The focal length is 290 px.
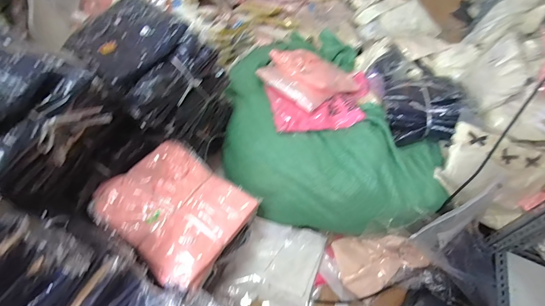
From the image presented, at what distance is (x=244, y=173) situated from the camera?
76.1 centimetres

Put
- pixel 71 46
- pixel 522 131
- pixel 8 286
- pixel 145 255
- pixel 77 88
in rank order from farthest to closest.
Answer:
pixel 522 131
pixel 71 46
pixel 145 255
pixel 77 88
pixel 8 286

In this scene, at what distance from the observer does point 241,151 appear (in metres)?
0.78

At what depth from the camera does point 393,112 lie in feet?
2.65

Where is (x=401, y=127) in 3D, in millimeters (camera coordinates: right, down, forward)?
(366, -71, 800)

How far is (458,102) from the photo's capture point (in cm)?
79.7

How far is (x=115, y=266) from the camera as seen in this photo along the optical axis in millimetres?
441

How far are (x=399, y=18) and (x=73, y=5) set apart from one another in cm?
144.3

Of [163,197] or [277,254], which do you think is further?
[277,254]

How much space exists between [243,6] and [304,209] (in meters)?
1.04

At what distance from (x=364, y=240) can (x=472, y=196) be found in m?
0.30

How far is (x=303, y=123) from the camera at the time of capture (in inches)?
31.35

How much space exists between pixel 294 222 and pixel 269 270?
138 mm

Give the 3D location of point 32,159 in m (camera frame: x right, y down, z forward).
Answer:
(-0.401, 0.012, 0.487)

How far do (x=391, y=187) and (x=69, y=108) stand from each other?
0.69m

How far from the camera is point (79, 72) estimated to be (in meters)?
0.48

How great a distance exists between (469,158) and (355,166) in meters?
0.29

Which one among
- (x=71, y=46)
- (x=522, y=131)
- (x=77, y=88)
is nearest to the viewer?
(x=77, y=88)

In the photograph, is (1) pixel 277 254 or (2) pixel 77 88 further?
(1) pixel 277 254

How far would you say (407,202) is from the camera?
2.280ft

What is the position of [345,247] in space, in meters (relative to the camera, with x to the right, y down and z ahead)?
(0.198, 0.257, 0.767)

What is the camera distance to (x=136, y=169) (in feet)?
2.11

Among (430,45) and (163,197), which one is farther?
(430,45)
